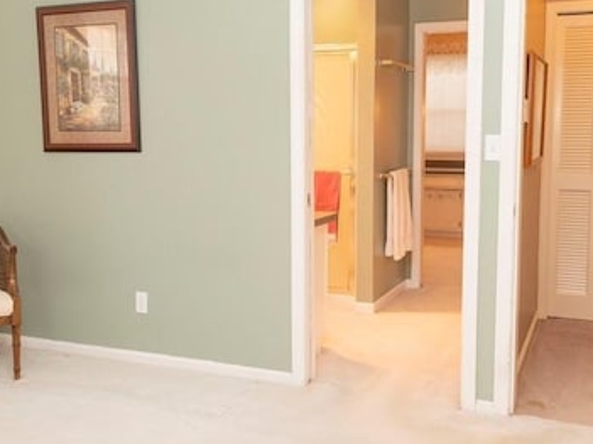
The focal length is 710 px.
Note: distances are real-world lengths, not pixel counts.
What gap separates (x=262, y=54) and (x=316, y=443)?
1.77 metres

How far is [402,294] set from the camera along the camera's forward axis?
544 centimetres

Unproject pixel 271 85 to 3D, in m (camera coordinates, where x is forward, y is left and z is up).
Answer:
(3.36, 0.12, 0.65)

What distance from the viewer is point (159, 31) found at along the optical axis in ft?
11.7

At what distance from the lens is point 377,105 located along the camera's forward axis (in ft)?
16.0

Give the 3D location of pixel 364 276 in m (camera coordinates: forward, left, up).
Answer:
(4.93, -0.47, -0.37)

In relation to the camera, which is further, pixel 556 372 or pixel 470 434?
pixel 556 372

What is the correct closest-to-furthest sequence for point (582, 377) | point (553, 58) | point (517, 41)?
point (517, 41), point (582, 377), point (553, 58)

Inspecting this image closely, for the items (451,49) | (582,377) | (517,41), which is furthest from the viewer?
(451,49)

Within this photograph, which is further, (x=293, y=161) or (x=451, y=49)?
(x=451, y=49)

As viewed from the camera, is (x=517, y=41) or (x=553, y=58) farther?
(x=553, y=58)

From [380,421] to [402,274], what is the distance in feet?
8.50

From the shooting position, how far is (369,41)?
472 centimetres

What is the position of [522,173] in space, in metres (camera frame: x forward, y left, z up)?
(3.37, -1.08, 0.23)

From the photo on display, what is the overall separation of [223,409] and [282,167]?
1.15 m

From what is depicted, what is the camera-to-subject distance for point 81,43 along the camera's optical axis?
3720 millimetres

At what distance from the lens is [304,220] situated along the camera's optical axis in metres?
3.40

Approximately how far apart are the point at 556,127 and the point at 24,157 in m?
3.30

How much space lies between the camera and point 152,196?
3698 millimetres

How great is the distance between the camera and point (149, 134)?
3659mm

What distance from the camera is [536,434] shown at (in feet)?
9.55

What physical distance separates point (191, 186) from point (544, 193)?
2.41 meters

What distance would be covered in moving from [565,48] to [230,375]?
2927 mm
